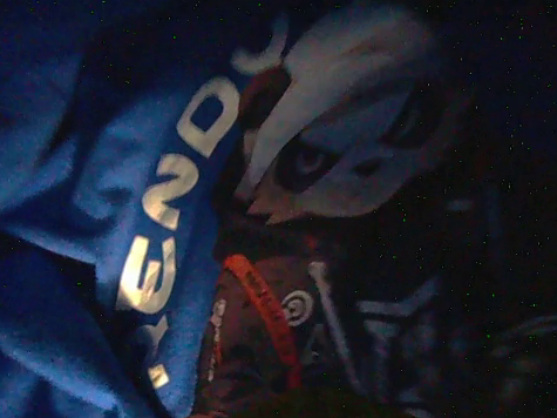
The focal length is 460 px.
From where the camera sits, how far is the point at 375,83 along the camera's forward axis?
0.454 feet

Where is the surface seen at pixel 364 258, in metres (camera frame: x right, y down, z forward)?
(0.023, 0.013, 0.122)

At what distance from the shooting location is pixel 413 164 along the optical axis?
124 millimetres

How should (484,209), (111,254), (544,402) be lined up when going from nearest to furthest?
(544,402) → (484,209) → (111,254)

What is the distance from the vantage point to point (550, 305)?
93mm

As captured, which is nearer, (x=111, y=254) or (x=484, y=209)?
(x=484, y=209)

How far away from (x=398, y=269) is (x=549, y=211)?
1.48 inches

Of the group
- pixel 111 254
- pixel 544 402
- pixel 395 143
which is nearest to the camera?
pixel 544 402

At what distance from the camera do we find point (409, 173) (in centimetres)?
12.4

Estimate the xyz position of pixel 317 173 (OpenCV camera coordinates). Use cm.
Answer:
(1.2, -1.1, 14.3)

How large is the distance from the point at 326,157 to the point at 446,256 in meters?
0.05

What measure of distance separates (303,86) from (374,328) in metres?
0.08

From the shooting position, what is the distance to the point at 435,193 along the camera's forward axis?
0.12 metres

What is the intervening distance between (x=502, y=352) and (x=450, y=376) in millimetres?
13

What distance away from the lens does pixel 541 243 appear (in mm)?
99

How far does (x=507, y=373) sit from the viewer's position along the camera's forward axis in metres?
0.09

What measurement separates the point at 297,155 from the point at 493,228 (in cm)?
6.6

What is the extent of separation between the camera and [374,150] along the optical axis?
133 mm

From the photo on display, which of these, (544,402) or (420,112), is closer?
(544,402)

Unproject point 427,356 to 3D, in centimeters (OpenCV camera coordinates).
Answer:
(3.5, 3.5, 10.5)

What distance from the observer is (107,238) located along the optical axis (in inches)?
7.44

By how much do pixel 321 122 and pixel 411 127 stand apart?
0.099 ft

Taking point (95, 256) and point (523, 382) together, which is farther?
point (95, 256)
